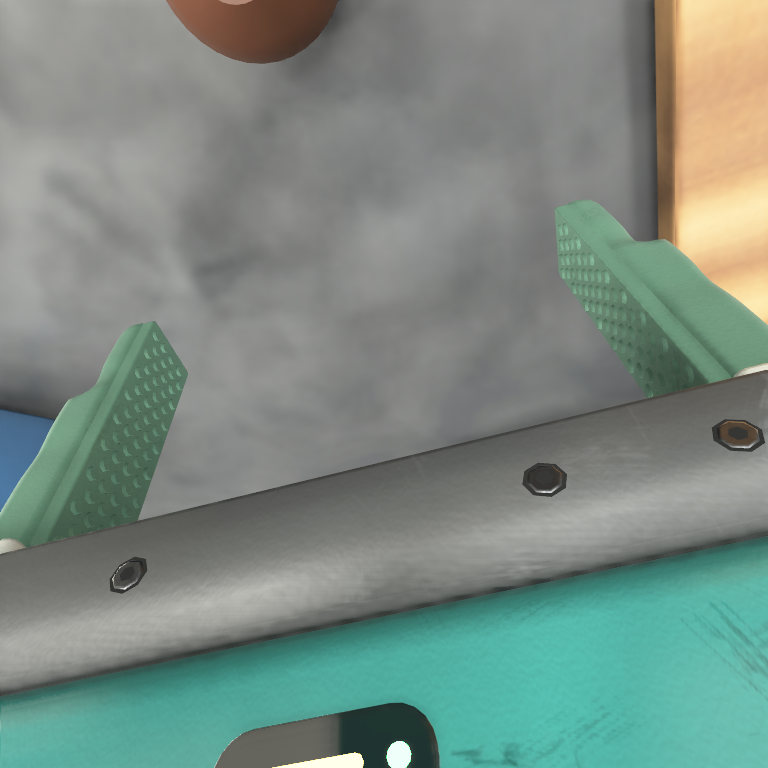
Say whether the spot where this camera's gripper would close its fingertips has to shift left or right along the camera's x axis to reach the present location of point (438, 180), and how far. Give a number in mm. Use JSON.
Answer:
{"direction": "right", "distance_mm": 24}

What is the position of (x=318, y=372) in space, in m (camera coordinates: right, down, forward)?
(-0.025, -0.004, 0.203)

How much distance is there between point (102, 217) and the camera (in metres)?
0.161

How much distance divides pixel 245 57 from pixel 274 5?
0.020 m

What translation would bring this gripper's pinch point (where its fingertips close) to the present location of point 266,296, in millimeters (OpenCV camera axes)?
(-32, -5, 31)

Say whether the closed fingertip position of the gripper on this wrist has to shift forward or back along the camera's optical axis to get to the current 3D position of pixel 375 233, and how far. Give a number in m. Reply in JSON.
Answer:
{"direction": "forward", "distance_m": 0.020}

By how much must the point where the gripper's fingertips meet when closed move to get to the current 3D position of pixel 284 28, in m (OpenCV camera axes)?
(-0.011, -0.042, -0.050)

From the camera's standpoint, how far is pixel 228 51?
0.110 meters

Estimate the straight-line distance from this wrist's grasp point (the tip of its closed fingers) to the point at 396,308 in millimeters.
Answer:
39

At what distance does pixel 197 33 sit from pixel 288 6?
0.92 inches

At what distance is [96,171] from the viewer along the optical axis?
0.153 m

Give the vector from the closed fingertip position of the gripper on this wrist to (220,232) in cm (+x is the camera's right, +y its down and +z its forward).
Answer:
(-4.3, -2.2, 1.6)

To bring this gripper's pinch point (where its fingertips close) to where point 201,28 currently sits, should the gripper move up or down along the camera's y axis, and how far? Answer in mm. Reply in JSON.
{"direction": "up", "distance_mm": 42}

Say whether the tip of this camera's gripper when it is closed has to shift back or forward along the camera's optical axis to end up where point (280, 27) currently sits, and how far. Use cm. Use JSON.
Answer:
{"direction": "back", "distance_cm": 5.1}

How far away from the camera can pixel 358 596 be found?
55mm

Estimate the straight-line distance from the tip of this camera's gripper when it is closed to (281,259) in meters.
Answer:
0.037

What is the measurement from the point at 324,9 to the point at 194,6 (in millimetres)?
26

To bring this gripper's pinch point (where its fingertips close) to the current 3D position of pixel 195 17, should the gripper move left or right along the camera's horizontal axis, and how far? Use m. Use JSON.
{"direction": "left", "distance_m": 0.027}

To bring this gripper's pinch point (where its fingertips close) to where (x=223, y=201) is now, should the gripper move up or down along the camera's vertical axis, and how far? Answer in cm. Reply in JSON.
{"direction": "up", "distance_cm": 3.0}

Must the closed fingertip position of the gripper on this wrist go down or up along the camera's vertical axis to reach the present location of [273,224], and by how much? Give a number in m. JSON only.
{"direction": "up", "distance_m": 0.025}
